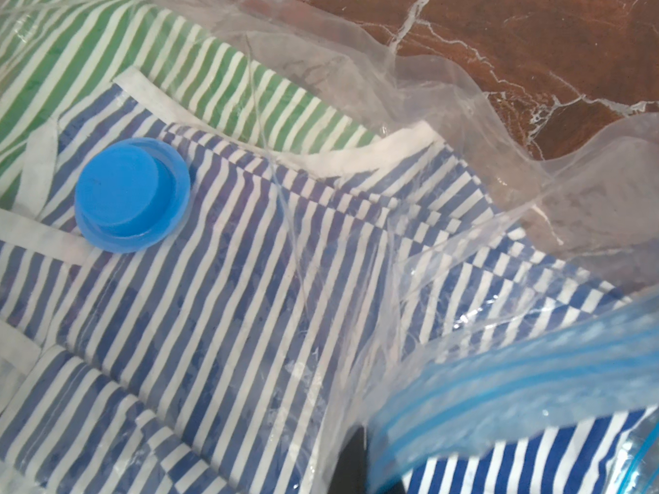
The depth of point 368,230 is 15 centimetres.
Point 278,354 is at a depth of 14 centimetres.
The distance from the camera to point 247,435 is 14 centimetres.
